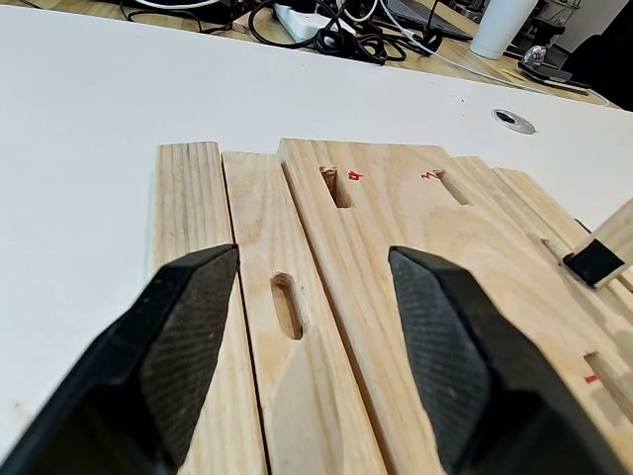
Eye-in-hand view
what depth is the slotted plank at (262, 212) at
Roughly 0.154 meters.
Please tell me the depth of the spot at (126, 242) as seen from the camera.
Roughly 0.149 meters.
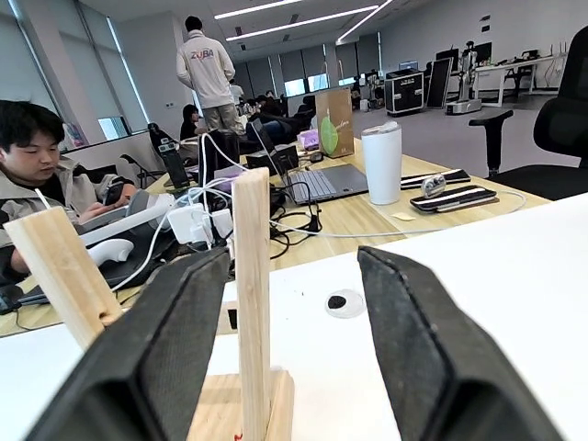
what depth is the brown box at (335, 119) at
Roughly 1.201 meters.
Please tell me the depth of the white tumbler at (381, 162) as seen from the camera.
Roughly 0.622 meters.
